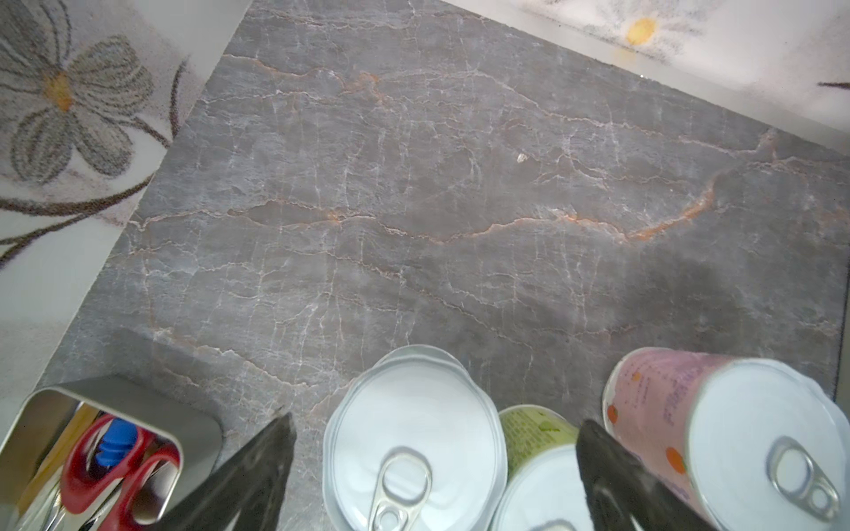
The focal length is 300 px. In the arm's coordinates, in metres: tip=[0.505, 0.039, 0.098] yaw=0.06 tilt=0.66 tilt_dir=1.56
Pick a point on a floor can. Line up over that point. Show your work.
Floor can: at (414, 465)
Where the gripper would land: (429, 409)
Offset right in the picture ≈ -0.006 m
Offset up in the picture ≈ -0.021 m
Picture right, in the arm's axes = (cos(yaw), sin(yaw)) = (cos(0.06), sin(0.06)) = (0.998, 0.060)
Picture up, in the arm's axes = (-sin(yaw), cos(yaw)) = (-0.060, 0.998)
Move = offset right · picture right + offset up · picture up = -0.006 · (0.998, 0.060) + (-0.021) · (-0.060, 0.998) = (-0.005, -0.021) m
New position = tip + move = (0.505, 0.039) + (-0.005, -0.021) = (0.500, 0.018) m
Distance to move = √((-0.005)² + (-0.021)²) = 0.022 m
Already lined up (within 0.02 m)? 0.022 ≥ 0.02, so no
